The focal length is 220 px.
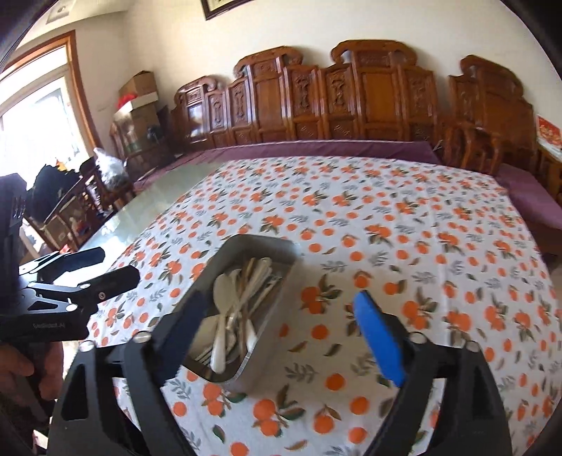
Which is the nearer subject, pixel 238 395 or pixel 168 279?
pixel 238 395

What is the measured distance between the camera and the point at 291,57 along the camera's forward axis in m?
1.013

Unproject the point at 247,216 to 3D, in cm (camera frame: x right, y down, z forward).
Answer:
(-7.0, -4.4, 46.9)

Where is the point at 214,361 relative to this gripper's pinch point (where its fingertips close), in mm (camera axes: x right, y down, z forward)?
(-70, 95, 65)

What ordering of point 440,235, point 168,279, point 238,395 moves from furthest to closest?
point 168,279
point 440,235
point 238,395

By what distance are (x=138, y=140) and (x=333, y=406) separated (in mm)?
2122

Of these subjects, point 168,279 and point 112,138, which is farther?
point 112,138

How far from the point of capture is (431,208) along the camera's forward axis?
368 mm

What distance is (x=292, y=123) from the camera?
124.2cm

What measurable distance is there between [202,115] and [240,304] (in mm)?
1744

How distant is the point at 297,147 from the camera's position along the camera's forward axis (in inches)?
44.47

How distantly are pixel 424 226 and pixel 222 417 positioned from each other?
1.408 feet

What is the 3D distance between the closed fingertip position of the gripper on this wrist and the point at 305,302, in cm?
16.1

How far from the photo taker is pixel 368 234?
1.154 ft

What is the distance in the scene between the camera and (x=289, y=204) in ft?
1.554

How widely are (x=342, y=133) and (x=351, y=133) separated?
0.183 feet

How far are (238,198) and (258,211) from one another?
10.5 cm

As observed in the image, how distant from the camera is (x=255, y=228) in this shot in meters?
0.427

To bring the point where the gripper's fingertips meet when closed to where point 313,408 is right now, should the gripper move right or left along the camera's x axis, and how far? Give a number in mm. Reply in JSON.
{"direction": "right", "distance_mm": 34}

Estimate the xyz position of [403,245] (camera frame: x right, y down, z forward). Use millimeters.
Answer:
(204, 14, 314)

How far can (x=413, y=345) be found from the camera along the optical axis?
6.3 cm

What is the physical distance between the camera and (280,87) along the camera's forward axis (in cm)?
115.5

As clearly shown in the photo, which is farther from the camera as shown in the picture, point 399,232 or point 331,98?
point 331,98

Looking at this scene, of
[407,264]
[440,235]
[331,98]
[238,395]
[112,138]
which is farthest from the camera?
[112,138]

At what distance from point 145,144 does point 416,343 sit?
210.8cm

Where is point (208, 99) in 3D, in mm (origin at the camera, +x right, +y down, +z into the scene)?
(-572, -1101, 1407)

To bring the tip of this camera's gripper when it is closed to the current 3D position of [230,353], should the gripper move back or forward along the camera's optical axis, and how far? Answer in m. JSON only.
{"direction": "forward", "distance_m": 0.084}
